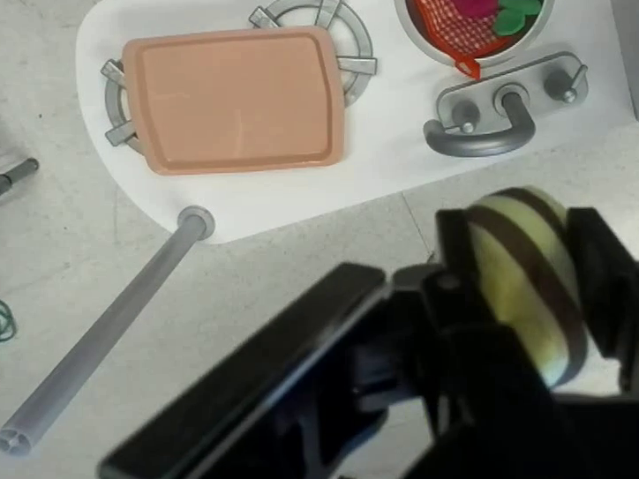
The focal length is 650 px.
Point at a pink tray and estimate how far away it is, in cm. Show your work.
Location: (237, 102)
Opposite edges: (128, 109), (345, 94)
Span in the image = sqrt((345 - 128)^2 + (109 - 94)^2) = 218 px
Real span: about 23.4 cm
Depth = focal length * real span / span in the image = 650 * 23.4 / 218 = 69.8 cm
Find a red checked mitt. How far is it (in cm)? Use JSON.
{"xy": [454, 27], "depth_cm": 68.0}
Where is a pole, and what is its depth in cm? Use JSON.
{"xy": [111, 327], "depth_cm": 56.6}
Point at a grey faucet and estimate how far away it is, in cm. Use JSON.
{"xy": [485, 143], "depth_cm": 55.9}
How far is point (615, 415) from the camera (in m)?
0.09
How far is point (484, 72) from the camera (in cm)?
68.3
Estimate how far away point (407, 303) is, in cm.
12.8
